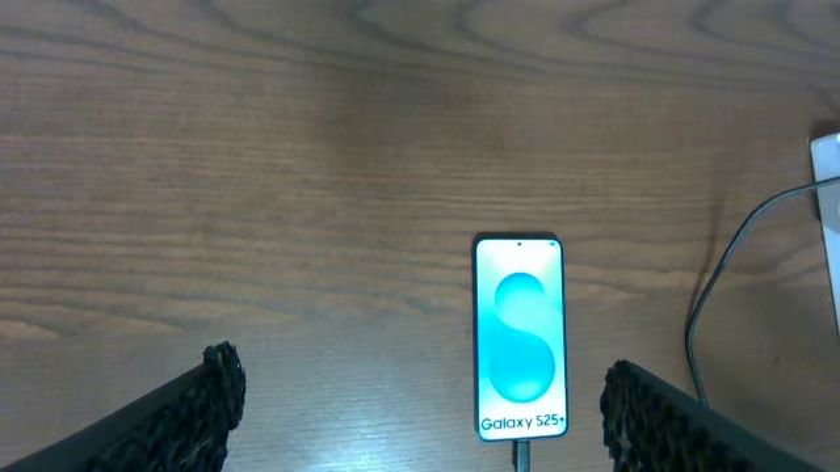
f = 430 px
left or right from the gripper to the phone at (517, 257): Right
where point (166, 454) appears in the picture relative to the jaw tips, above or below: Below
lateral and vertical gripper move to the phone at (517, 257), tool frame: 7.6 centimetres right, 9.4 centimetres down
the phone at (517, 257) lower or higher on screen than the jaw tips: Higher
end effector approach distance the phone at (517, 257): 23.0 centimetres
